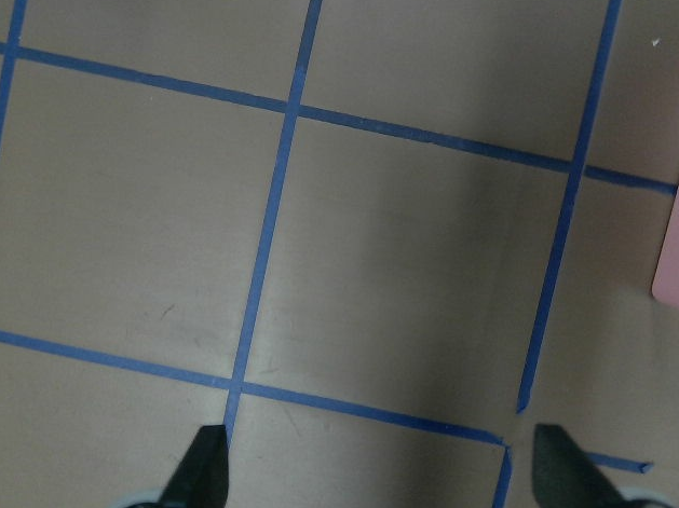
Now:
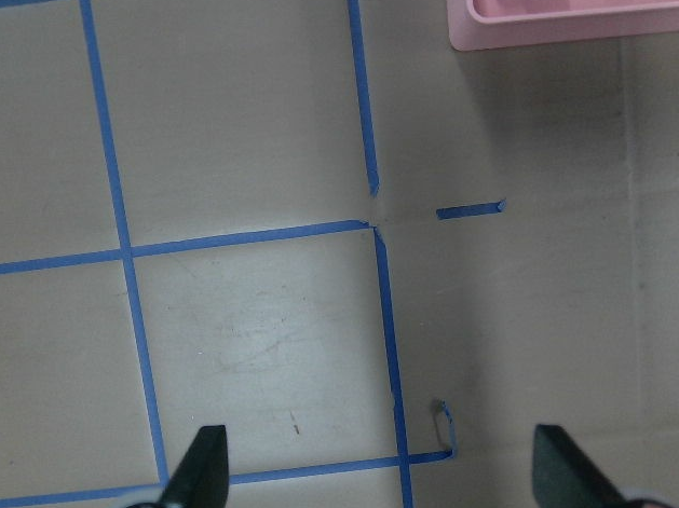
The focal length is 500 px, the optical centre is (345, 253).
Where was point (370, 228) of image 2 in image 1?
[503, 446]
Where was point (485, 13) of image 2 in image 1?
out of view
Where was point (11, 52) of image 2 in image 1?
[194, 141]
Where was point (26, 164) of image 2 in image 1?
[165, 259]
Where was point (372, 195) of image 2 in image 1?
[517, 414]
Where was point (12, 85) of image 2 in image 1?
[182, 174]
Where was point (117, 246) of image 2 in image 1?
[228, 376]
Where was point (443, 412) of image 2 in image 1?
out of view
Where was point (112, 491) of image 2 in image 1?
out of view
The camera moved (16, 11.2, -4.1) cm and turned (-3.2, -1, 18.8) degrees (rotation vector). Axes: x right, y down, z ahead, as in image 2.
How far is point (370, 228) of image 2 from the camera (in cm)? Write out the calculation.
Match in image 1: (503, 446)
Lens distortion: small
With the camera's turn undone = (503, 446) rotated by (3.2, 1, -18.8) degrees = (559, 355)
Shift in x = 559 − 370 = 189 px
Pixels from centre = 559 − 345 = 214 px
Depth = (focal length × move right − pixels from centre × move ahead) ÷ shift = (500 × 16 − 214 × (-4.1)) ÷ 189 = (8000 − (-877.4)) ÷ 189 = 8877.4 ÷ 189 = 47.0 cm
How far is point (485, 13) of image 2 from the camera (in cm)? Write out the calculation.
Match in image 1: out of view, so can't triangulate
Depth ≈ 44.8 cm
